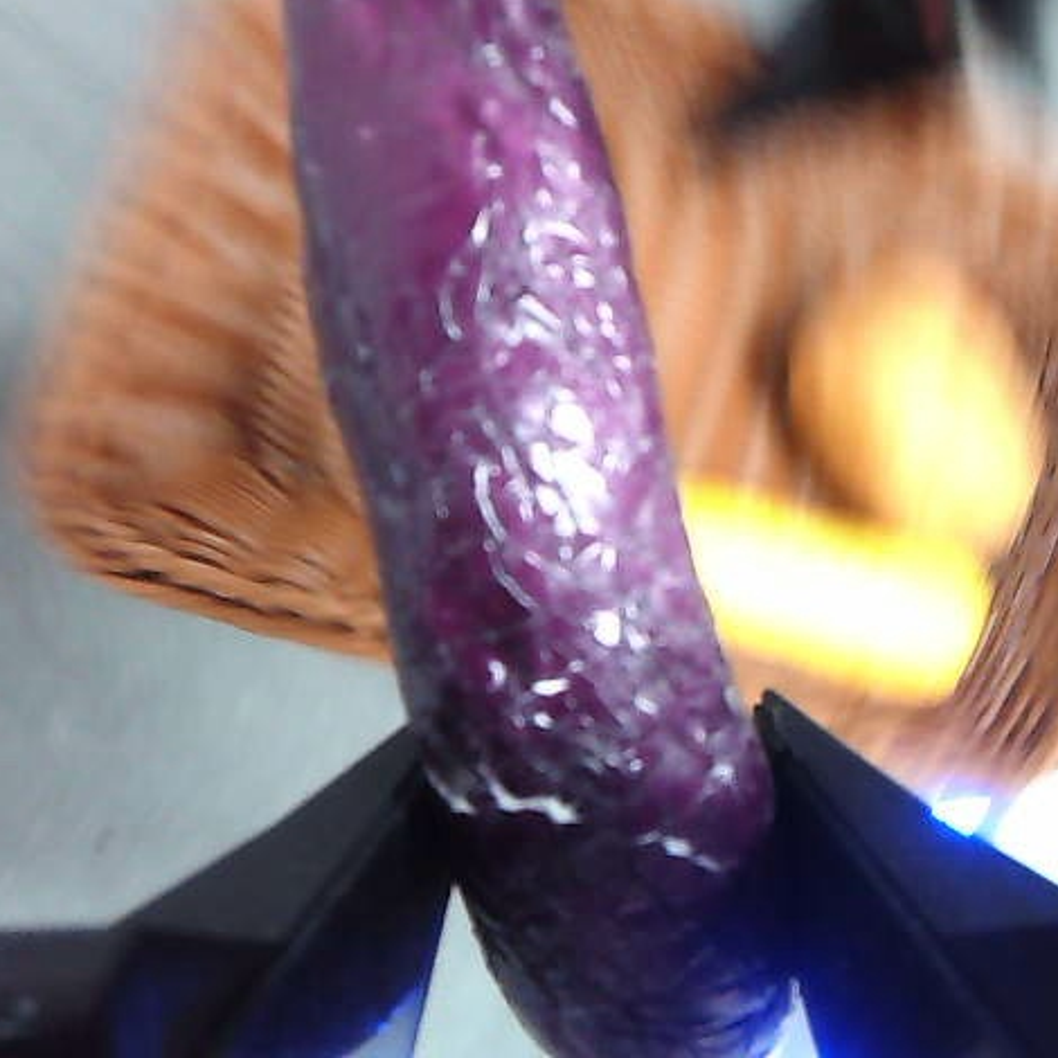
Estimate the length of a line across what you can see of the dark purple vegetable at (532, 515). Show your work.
Real size ≈ 2.7 cm
Edges: (379, 556), (673, 478)
Size in pixels = √((673 − 379)² + (556 − 478)²) = 304 px
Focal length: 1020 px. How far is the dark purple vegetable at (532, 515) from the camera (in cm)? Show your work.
Depth = focal length × real size ÷ size in pixels = 1020 × 2.7 ÷ 304 = 9.1 cm
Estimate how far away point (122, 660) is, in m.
0.371
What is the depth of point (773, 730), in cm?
10.2
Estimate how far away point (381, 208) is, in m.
0.085
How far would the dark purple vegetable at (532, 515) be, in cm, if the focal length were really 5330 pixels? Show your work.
Depth = focal length × real size ÷ size in pixels = 5330 × 2.7 ÷ 304 = 47.3 cm
